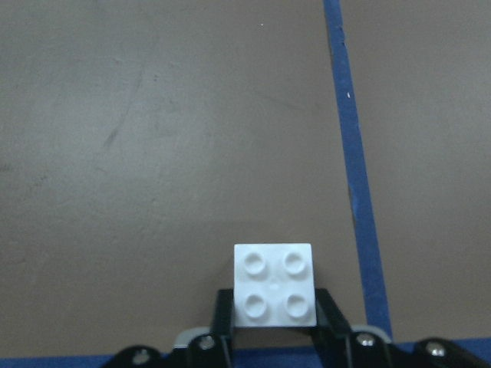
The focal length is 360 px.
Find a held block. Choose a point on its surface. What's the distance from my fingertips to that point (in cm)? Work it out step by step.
Where the fingertips would meet: pixel (273, 312), depth: about 16.0 cm
Held block: pixel (275, 286), depth: about 14.3 cm
Forward = object depth - fingertip depth = 14.3 - 16.0 = -1.7 cm
Right of the fingertips: about 0.0 cm
Down from the fingertips: about -1.6 cm
Straight-line distance = sqrt(forward^2 + right^2 + down^2) = sqrt((-1.7)^2 + 0.0^2 + (-1.6)^2) = 2.3 cm
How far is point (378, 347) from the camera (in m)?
0.109
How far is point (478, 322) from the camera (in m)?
0.153
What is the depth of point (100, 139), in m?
0.188
